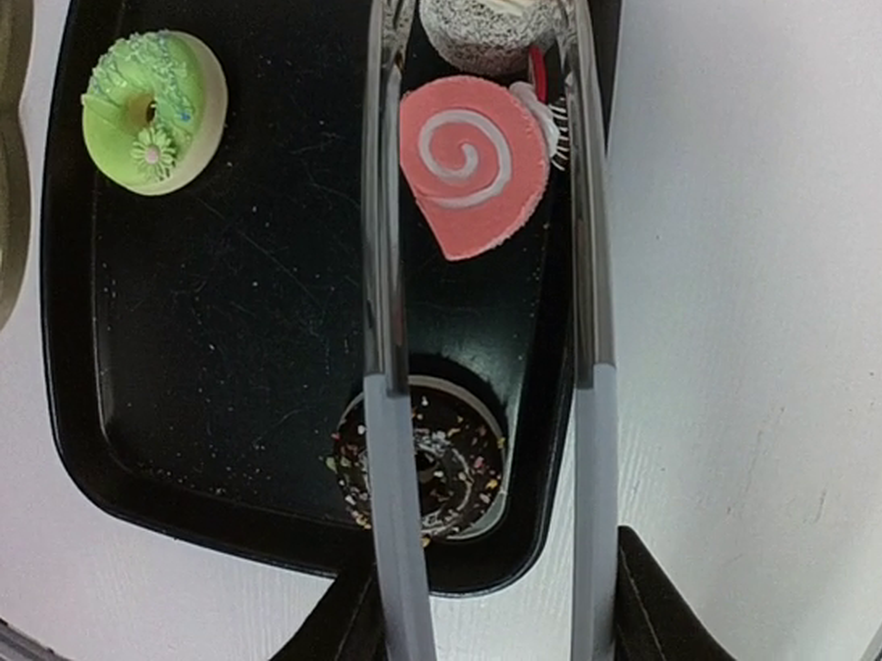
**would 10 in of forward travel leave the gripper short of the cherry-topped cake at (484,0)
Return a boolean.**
false

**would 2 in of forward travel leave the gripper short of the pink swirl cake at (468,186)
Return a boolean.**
true

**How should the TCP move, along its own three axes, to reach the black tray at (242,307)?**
left 4.3 in, then down 0.8 in, then forward 5.1 in

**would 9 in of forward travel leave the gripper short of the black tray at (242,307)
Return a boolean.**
false

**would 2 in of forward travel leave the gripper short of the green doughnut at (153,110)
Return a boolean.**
true

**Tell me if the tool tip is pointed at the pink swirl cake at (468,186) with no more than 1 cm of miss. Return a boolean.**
false

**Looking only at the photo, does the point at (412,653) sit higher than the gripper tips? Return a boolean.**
false

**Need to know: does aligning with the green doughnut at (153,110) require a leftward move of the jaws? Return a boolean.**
true

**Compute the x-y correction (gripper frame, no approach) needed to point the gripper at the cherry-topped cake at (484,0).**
left 0.2 in, then up 3.7 in

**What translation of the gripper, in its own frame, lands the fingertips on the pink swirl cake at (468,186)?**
left 0.4 in, then up 1.4 in, then forward 4.4 in

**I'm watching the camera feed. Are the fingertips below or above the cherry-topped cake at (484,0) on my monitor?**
below

